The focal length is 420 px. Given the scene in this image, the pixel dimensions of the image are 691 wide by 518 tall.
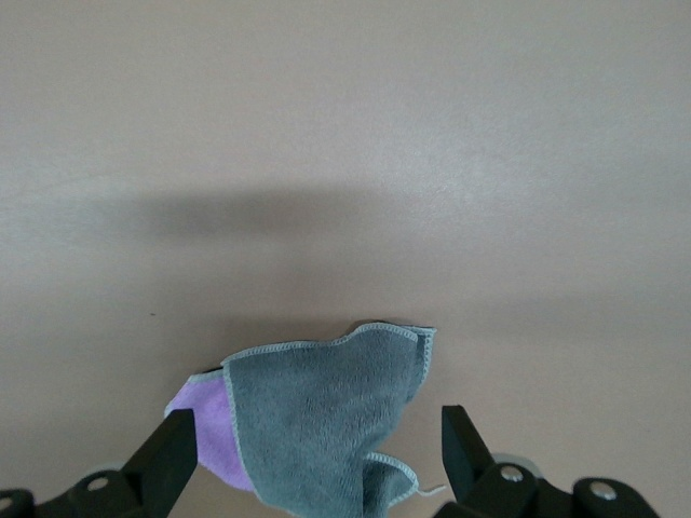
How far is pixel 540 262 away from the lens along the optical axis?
0.926ft

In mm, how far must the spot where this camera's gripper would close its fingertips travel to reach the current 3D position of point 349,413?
97

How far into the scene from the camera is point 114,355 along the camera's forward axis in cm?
29.4

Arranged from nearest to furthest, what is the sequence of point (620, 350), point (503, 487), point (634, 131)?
point (503, 487) → point (634, 131) → point (620, 350)

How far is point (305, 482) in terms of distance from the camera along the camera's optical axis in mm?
245

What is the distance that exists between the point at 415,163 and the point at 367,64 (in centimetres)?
6.9

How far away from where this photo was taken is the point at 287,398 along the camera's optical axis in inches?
10.16

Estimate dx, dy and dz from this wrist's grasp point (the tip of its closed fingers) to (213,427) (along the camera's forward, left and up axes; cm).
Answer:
(9.4, 7.3, -4.4)

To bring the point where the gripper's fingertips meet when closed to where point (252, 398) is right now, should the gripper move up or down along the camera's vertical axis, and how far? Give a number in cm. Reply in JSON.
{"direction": "down", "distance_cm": 2.6}

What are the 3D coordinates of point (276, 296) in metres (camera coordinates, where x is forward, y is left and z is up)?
(0.289, 0.049, -0.025)

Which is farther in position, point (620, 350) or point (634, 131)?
point (620, 350)

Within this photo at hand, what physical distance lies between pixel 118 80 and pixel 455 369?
11.67 inches

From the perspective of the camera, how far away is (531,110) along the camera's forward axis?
0.871 feet

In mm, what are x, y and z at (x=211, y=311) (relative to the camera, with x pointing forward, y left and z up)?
(290, 95, -35)

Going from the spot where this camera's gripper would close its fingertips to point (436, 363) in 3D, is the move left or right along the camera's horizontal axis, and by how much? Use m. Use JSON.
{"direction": "right", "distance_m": 0.073}

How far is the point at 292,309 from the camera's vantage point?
0.290 m

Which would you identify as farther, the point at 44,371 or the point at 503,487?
the point at 44,371

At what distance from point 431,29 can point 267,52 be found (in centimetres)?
10.4

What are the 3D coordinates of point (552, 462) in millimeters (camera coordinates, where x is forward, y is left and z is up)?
(306, -151, -149)

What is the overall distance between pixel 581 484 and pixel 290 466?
186 millimetres

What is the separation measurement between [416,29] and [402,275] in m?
0.157

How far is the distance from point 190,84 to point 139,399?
22.1 cm

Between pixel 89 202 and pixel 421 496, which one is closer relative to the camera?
pixel 89 202

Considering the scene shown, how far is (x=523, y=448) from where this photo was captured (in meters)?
0.305

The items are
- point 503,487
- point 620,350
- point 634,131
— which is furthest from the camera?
point 620,350

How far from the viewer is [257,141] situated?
0.270 metres

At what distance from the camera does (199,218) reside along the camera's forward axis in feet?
0.914
